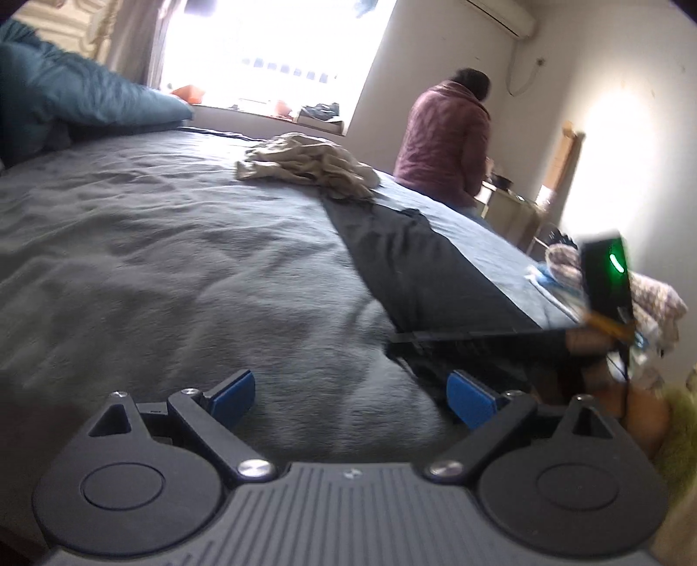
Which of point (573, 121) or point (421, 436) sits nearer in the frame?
point (421, 436)

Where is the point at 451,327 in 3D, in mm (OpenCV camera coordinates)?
(103, 30, 321)

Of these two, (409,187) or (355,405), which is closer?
(355,405)

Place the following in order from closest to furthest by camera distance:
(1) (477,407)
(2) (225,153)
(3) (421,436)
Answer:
1. (1) (477,407)
2. (3) (421,436)
3. (2) (225,153)

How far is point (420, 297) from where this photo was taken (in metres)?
0.356

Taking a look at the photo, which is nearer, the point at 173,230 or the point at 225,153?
the point at 173,230

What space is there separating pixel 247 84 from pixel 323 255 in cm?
276.5

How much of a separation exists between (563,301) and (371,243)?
0.399 m

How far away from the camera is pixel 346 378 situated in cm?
22.0

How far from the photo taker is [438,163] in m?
1.351

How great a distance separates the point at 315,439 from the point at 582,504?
0.489 ft

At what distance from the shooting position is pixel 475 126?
1238 millimetres

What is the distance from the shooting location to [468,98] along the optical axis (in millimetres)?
1222

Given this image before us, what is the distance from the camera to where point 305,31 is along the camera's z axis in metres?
2.160

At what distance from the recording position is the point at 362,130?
2.177 meters

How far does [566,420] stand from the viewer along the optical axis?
0.072 meters

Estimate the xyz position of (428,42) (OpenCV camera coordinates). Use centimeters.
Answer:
(59.8, -197.0, 188.5)

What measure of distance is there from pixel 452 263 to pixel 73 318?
1.597 feet

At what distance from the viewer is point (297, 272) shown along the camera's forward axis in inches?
13.20

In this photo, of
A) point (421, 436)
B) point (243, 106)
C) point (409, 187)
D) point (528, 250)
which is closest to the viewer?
point (421, 436)

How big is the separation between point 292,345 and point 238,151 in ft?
3.187

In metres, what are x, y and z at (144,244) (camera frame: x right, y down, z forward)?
(-0.215, -0.056, 0.287)

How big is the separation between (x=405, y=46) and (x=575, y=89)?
1.304 meters
